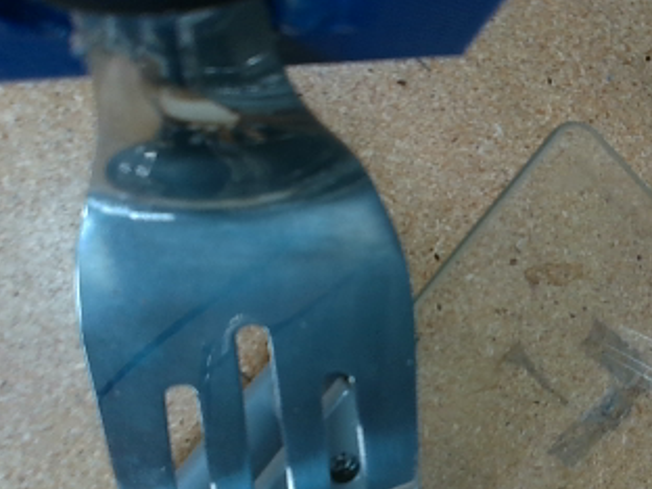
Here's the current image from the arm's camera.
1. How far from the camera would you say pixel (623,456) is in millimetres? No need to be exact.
216 mm
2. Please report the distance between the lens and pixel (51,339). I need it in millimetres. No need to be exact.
185 mm
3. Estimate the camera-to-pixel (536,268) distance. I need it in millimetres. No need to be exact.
205 mm
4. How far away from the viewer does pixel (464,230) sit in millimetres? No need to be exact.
200 mm
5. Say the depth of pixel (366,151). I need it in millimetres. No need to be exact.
193 mm
